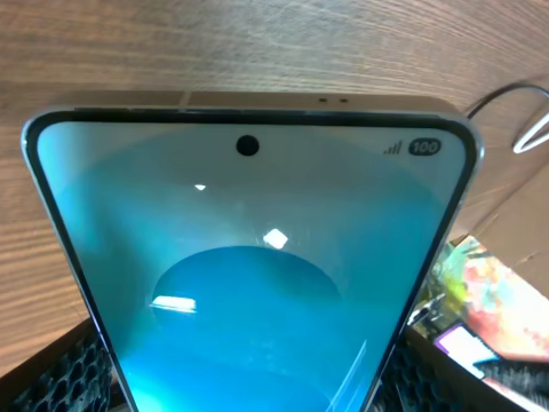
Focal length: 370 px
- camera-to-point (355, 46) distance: 6.4 inches
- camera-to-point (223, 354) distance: 3.3 inches
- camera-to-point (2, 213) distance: 4.8 inches
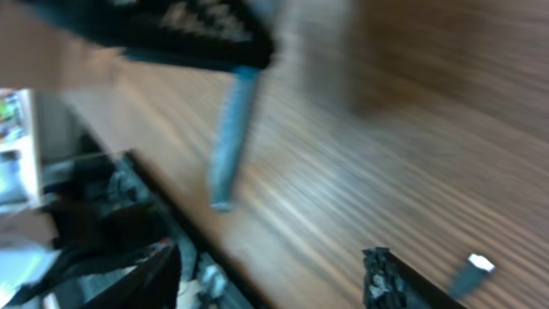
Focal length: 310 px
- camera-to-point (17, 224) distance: 11.9 inches
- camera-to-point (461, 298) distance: 8.0 inches
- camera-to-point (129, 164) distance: 19.5 inches
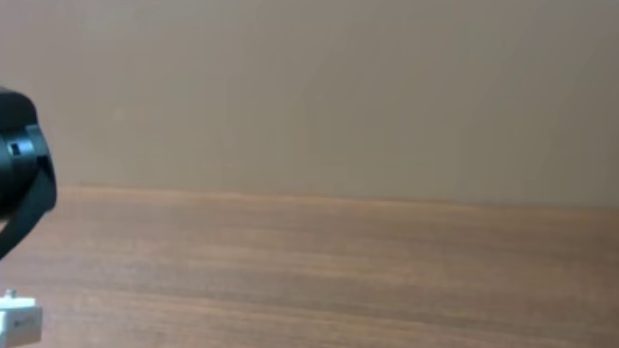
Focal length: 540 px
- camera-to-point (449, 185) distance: 24.0 inches
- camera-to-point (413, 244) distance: 20.9 inches
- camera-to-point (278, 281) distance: 19.2 inches
